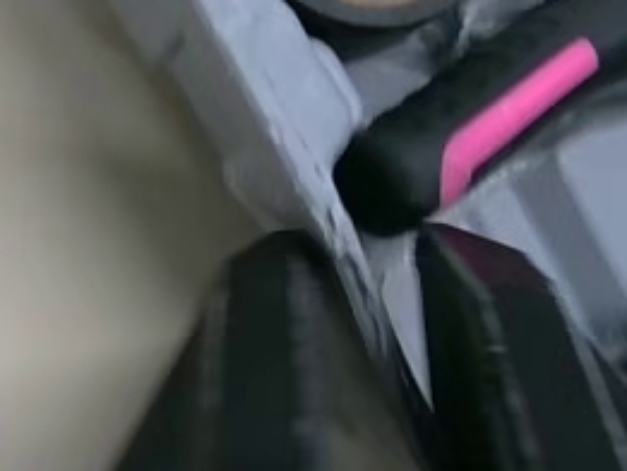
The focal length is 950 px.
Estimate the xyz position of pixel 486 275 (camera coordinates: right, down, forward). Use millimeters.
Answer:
(15, 3, 81)

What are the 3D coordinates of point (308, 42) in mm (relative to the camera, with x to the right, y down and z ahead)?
(-1, -19, 92)

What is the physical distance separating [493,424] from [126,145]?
2.26 inches

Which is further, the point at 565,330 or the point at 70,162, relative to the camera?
the point at 70,162

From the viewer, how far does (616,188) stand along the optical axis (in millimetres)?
114

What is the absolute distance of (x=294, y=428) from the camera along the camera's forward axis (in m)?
0.064

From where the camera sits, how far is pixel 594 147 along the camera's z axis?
0.374 ft

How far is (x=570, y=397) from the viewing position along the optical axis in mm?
67

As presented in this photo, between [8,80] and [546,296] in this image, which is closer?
[546,296]

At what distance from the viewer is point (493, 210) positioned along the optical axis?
10.9cm

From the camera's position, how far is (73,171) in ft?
0.338

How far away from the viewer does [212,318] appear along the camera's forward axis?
3.03 inches

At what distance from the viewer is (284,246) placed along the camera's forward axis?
84 millimetres

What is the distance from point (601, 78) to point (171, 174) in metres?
0.051

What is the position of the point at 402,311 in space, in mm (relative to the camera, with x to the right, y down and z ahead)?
(9, 7, 93)

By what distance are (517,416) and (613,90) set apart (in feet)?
0.209

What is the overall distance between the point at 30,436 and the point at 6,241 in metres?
0.020

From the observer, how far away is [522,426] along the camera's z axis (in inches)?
2.55
